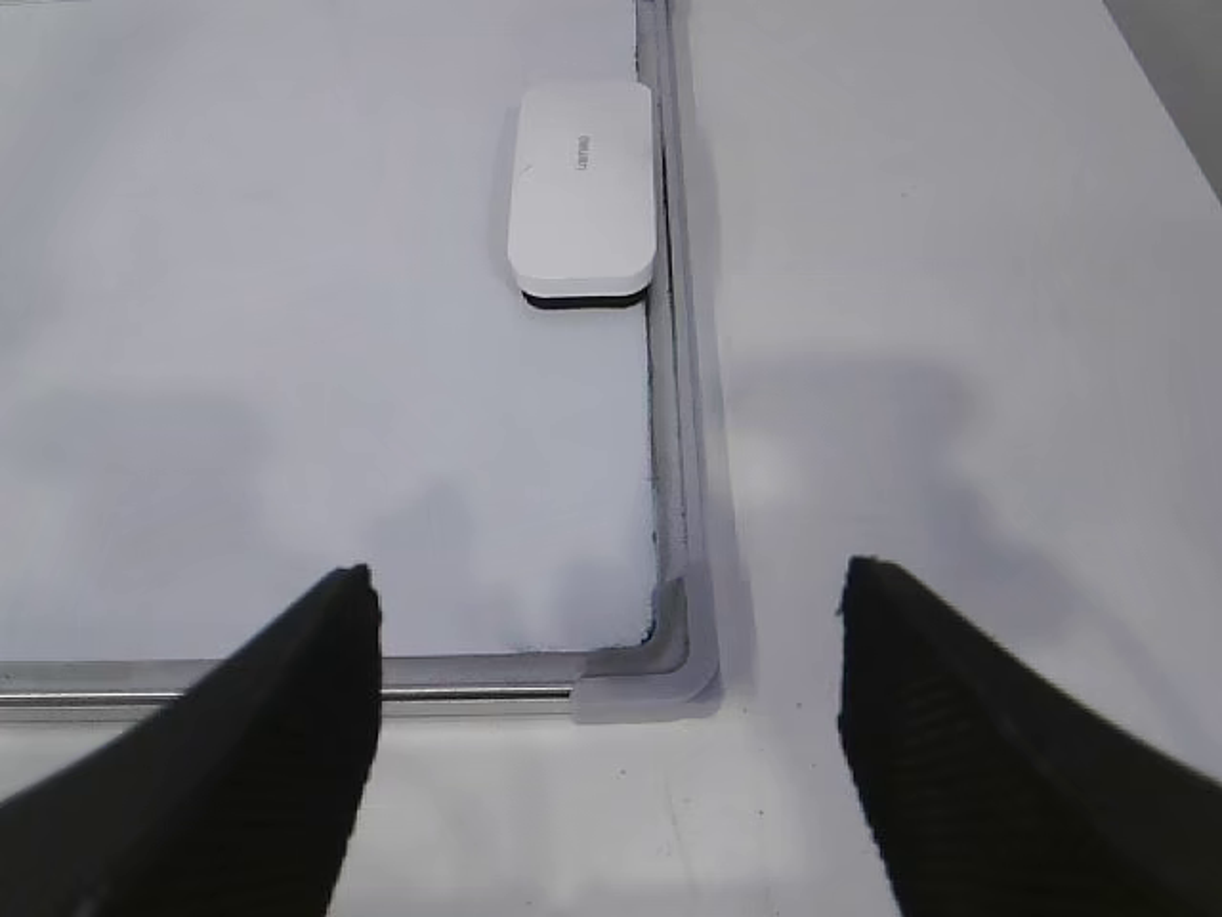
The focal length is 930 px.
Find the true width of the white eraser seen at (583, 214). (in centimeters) That'd be about 5.9cm.
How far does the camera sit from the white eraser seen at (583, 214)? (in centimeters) Roughly 38.6cm.
